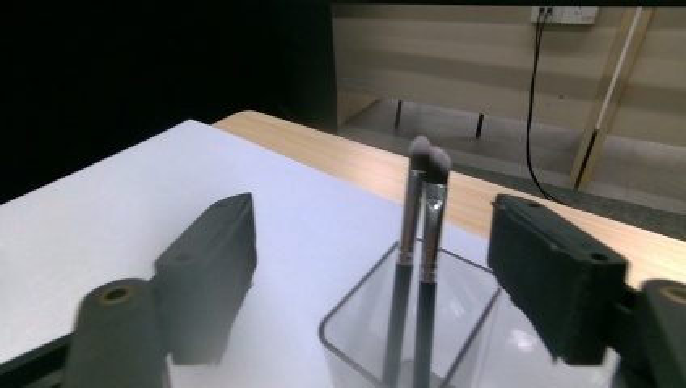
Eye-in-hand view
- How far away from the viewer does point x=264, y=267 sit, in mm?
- approximately 284 mm
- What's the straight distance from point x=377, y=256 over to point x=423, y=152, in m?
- approximately 0.156 m
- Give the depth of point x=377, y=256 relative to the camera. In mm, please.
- approximately 279 mm
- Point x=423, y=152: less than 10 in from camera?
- yes
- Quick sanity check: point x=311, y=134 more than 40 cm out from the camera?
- yes
